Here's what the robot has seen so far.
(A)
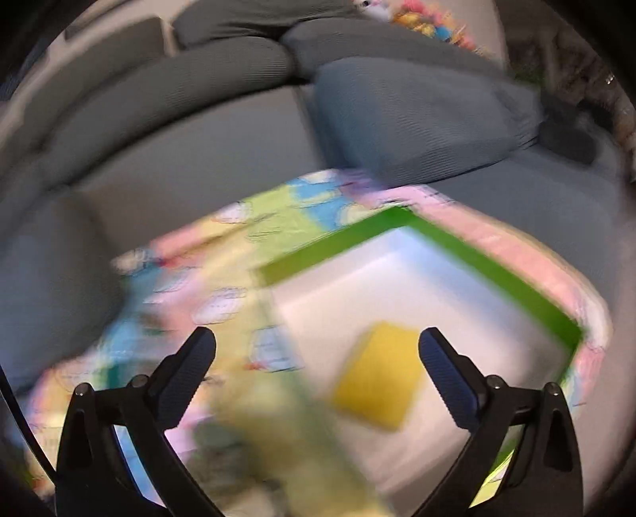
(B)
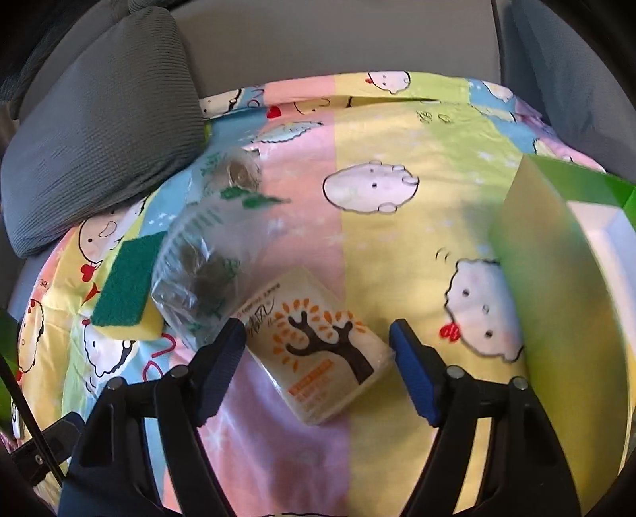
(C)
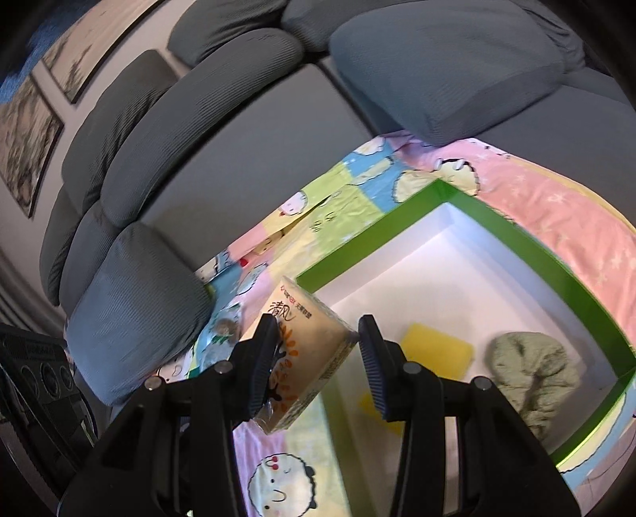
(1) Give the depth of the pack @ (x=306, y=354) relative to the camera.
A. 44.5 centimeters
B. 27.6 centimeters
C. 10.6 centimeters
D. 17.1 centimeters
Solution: C
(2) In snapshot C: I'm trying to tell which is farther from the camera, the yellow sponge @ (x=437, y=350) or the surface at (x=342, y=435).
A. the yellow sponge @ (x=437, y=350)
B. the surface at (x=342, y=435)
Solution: A
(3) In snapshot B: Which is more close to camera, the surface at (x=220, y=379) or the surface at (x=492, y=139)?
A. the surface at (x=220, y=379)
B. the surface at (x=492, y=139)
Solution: A
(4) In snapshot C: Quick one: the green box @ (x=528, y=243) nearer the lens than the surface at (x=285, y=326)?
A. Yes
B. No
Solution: B
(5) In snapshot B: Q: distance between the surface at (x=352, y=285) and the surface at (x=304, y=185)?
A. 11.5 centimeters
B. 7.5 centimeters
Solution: A
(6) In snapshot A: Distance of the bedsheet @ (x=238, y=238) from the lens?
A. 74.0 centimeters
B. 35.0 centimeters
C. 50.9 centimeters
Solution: C
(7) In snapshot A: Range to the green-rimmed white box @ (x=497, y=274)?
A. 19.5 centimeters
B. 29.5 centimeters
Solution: A
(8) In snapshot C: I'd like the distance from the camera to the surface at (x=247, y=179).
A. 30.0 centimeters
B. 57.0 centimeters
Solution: B
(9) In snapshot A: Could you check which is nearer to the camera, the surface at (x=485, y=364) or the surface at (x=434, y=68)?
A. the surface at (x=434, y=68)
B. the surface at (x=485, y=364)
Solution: B
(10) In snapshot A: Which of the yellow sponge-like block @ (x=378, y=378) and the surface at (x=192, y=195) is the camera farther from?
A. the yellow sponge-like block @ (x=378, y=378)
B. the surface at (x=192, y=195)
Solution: B
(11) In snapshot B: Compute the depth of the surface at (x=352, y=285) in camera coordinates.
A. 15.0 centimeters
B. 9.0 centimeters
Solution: A
